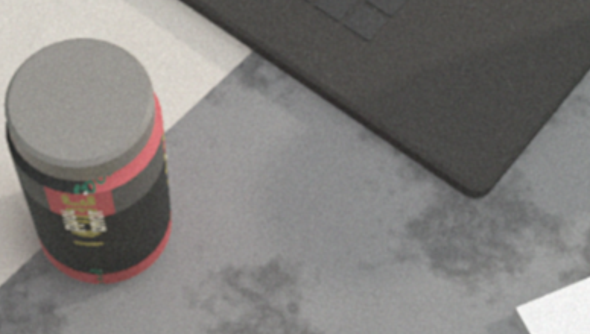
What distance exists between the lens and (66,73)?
1.577 feet

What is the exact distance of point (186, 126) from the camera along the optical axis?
0.609 meters

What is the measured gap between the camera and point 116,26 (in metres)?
0.636

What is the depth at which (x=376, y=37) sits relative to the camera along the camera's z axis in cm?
62.5

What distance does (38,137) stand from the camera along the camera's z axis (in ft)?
1.532

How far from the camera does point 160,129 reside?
0.493 metres

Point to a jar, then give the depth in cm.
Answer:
(90, 158), 46.4 cm

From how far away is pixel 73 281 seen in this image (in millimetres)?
568

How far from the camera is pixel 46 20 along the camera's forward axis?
63.5cm
